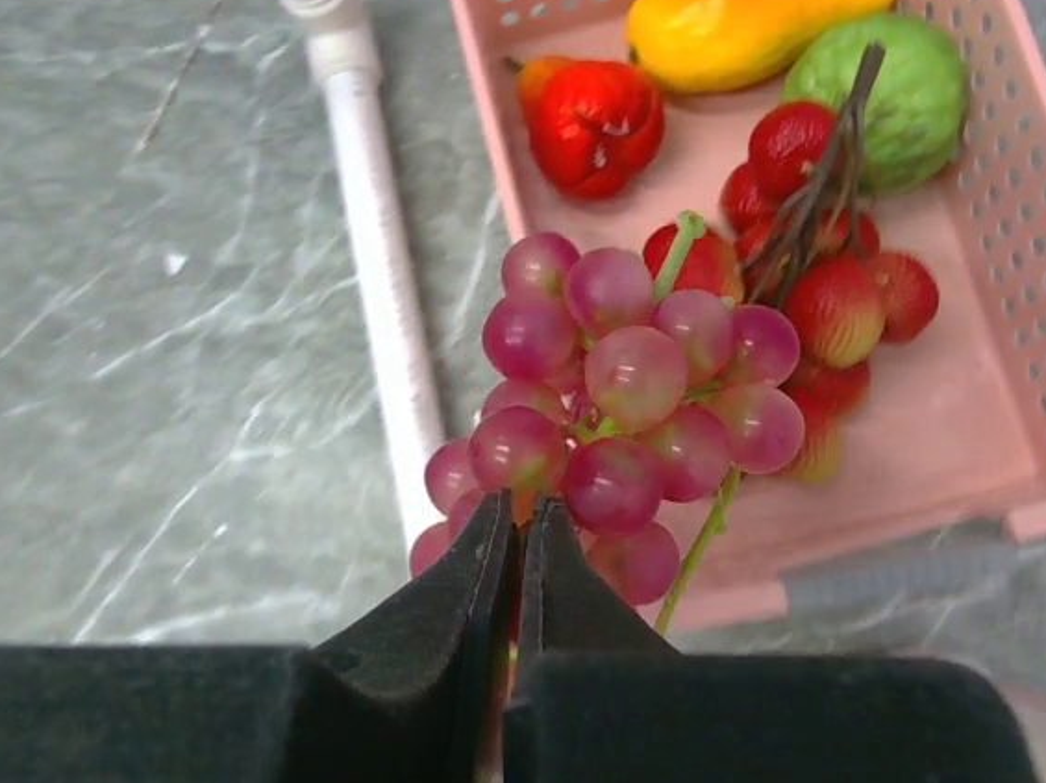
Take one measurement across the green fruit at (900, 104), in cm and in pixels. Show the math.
True size ≈ 7.2 cm
Endpoints: (830, 29), (950, 158)
Size in the image = √((950 - 830)² + (158 - 29)²) = 176 px
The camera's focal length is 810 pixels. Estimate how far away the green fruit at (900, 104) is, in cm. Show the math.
Distance from the camera = focal length · true size / size in the image = 810 · 7.2 / 176 = 33.1 cm
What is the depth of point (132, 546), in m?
0.376
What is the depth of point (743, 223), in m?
0.345
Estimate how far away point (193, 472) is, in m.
0.379
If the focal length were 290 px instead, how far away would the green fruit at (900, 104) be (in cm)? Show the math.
Distance from the camera = focal length · true size / size in the image = 290 · 7.2 / 176 = 11.9 cm
